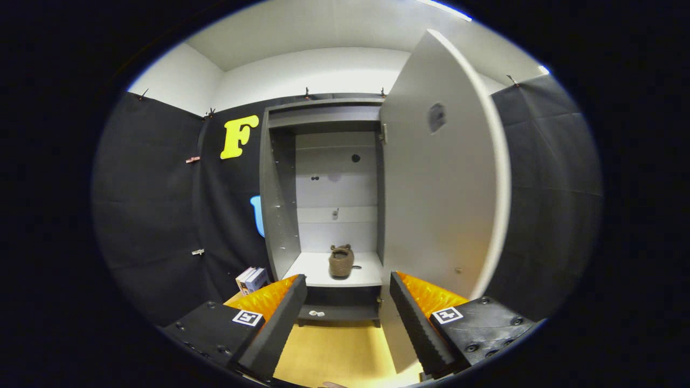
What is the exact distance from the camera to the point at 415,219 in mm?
278

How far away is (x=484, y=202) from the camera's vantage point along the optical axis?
0.395 ft

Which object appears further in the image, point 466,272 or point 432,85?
point 432,85

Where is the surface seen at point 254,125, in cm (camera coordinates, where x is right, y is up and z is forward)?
(-52.5, 47.9, 78.9)

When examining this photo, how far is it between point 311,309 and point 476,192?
714 mm

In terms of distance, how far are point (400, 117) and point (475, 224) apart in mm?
284

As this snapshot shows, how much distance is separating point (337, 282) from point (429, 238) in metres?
0.399

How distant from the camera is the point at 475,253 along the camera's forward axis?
0.126 meters

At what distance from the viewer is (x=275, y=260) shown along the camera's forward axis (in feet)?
1.586

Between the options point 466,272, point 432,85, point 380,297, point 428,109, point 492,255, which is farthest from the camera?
point 380,297

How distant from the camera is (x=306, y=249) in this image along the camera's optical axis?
2.506 ft

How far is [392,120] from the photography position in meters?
0.363

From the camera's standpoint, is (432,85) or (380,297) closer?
(432,85)

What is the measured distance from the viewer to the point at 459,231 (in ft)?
0.518

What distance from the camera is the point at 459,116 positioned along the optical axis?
5.34 inches

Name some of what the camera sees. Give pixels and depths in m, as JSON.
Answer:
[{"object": "brown fuzzy shoe", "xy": [341, 261], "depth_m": 0.545}, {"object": "grey shoe cabinet", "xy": [280, 215], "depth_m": 0.564}, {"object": "low bottom shelf", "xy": [337, 312], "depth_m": 0.551}]

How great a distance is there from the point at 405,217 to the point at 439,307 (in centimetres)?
25.9

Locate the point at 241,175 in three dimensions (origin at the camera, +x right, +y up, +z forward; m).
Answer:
(-0.576, 0.154, 0.814)
